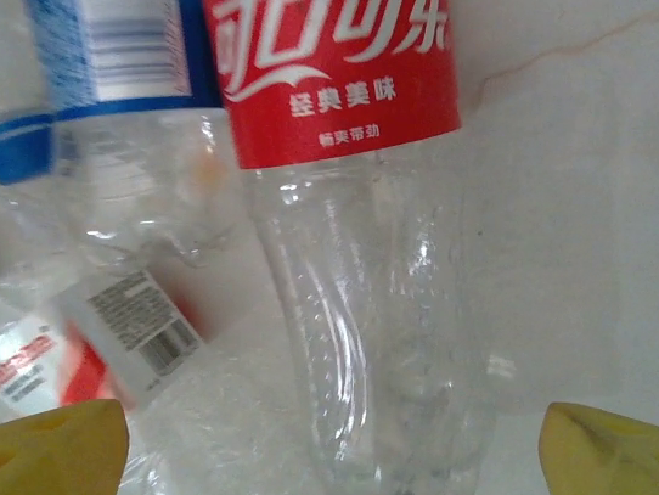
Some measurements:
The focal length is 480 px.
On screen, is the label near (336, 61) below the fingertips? No.
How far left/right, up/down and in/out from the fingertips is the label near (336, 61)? Right by 0.000 meters, up by 0.063 meters, forward by 0.041 meters.
